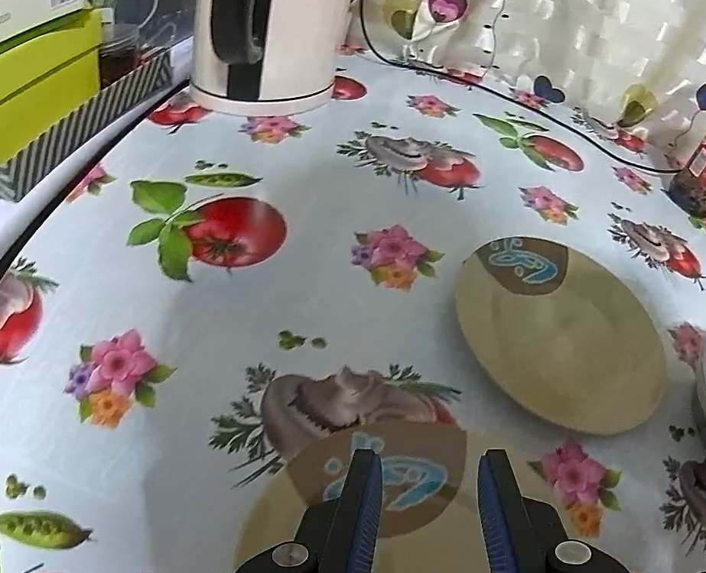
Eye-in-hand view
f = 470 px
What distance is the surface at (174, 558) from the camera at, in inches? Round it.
6 in
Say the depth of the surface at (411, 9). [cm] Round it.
48 cm
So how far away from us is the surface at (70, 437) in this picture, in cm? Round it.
19 cm
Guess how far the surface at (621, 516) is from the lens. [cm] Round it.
20 cm
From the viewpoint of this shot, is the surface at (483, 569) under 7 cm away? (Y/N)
N
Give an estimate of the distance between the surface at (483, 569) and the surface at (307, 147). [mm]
324 mm
